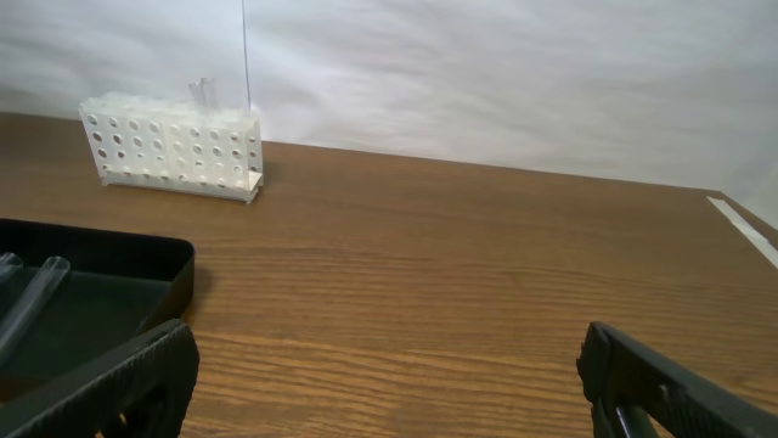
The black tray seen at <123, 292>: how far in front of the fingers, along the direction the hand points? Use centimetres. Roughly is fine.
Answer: 18
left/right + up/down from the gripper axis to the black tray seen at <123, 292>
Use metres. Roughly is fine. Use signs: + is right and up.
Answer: -0.22, -0.13
